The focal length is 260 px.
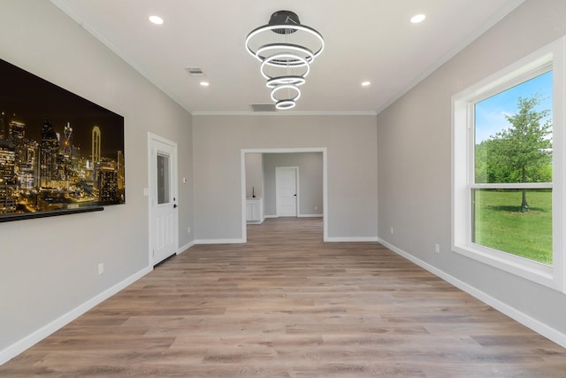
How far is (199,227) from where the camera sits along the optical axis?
19.1ft

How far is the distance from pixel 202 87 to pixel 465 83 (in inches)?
144

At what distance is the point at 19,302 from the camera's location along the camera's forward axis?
6.48 feet

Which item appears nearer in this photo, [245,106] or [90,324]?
[90,324]

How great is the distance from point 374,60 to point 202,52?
222 cm

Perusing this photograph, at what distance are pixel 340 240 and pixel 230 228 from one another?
97.6 inches

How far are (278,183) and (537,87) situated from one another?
8835 mm

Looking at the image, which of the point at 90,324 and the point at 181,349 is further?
the point at 90,324

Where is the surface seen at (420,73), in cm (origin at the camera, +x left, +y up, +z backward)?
(-202, 169, -387)

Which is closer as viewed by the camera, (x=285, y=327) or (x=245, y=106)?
(x=285, y=327)

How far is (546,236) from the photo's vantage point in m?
2.30

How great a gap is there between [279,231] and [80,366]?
572 cm

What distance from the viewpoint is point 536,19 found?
218 centimetres

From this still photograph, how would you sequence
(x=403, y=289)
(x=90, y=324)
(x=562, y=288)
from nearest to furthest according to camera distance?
(x=562, y=288), (x=90, y=324), (x=403, y=289)

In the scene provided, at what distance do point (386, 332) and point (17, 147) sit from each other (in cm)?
317

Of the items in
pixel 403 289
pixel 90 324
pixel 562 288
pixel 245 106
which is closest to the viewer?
pixel 562 288

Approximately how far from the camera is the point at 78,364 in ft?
6.17

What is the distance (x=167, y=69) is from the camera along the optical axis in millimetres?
3666

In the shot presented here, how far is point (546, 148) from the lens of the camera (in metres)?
2.30

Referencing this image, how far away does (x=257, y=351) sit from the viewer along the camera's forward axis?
6.59ft

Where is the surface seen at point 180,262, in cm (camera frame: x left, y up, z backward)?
(172, -123, -443)

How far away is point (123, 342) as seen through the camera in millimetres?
2139

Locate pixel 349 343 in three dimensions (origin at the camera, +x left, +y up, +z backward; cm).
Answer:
(-53, -122, -208)
